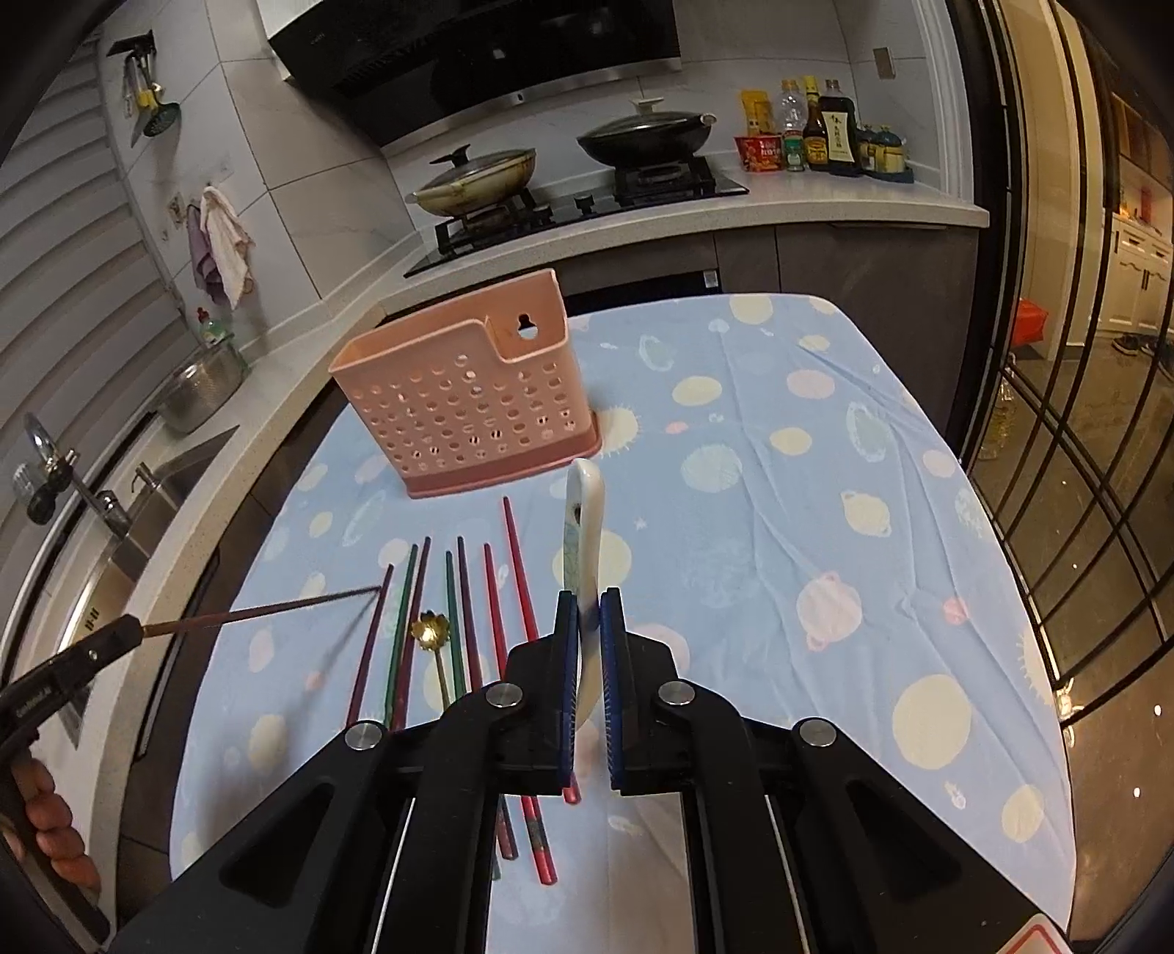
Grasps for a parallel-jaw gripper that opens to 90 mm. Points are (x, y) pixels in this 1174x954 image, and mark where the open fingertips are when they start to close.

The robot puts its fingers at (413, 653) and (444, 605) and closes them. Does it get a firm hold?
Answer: Yes

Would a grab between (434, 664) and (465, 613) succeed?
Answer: No

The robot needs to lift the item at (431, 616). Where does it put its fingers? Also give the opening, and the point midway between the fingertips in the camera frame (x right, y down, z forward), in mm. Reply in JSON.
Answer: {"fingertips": [[412, 662], [448, 599]], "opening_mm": 53, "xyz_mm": [-110, 94, 291]}

